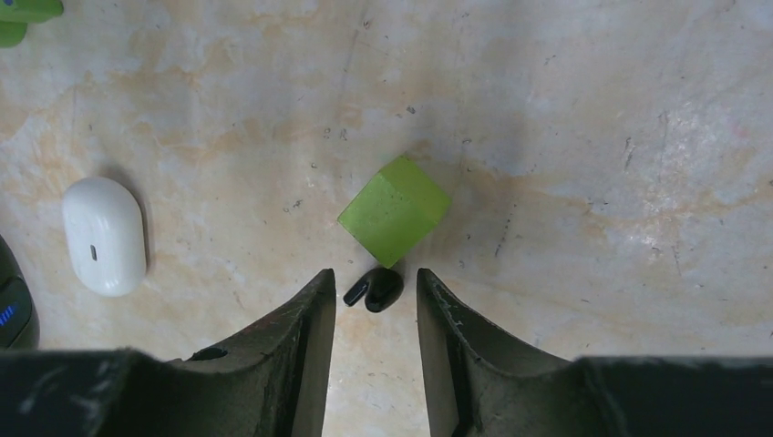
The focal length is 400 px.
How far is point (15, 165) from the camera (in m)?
0.23
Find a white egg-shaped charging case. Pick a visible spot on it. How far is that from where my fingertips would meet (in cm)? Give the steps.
Where the fingertips would meet: pixel (376, 275), depth ≈ 14.9 cm
White egg-shaped charging case: pixel (100, 208), depth ≈ 18.9 cm
Ahead = object depth − fingertip depth = 18.9 − 14.9 = 4.0 cm
Right of the fingertips ≈ -13.5 cm
Down from the fingertips ≈ -2.6 cm
Straight-line distance = √(ahead² + right² + down²) = √(4.0² + (-13.5)² + (-2.6)²) = 14.3 cm
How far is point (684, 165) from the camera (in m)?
0.12
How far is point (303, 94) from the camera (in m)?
0.15
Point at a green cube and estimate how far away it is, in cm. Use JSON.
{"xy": [396, 211], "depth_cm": 12.6}
